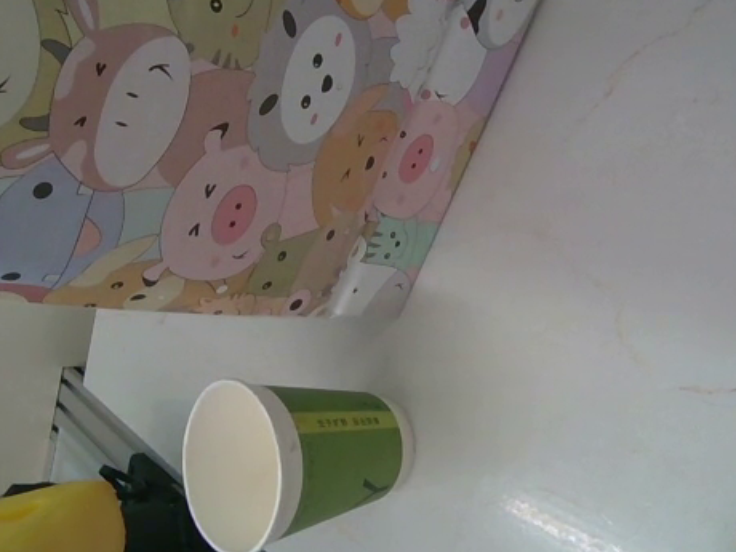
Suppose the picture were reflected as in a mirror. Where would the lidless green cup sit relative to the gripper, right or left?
right
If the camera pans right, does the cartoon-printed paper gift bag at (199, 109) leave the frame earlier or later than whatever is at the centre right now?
earlier
